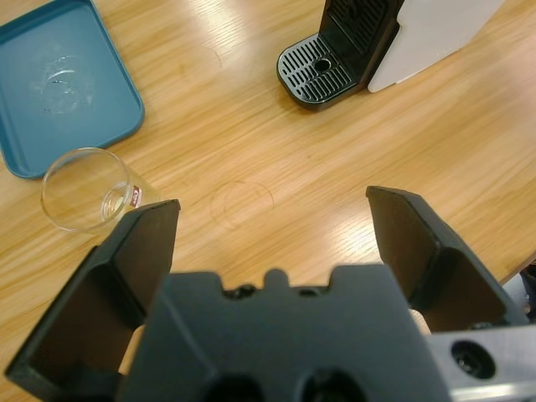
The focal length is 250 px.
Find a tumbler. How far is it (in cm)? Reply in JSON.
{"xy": [86, 189], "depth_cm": 29.0}
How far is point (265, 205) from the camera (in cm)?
29.5
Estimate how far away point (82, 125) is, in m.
0.30
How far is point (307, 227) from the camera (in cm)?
29.2
